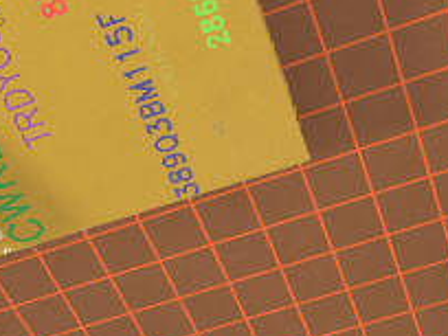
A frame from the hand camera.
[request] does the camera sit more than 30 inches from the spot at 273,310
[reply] no
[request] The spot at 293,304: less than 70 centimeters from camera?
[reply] yes
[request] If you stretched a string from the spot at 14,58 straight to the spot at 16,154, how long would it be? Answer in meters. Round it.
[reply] I'd say 0.03 meters.
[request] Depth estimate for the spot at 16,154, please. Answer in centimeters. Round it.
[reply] Somewhere near 28 centimeters.
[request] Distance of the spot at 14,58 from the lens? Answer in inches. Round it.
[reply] Roughly 10 inches from the viewpoint.
